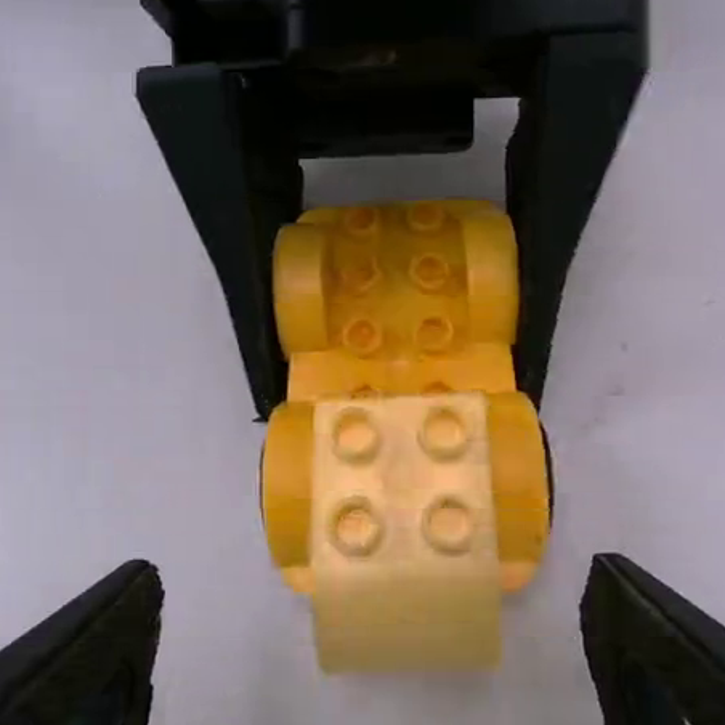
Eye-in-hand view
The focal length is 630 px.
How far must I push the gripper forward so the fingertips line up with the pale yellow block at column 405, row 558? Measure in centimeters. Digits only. 1.2
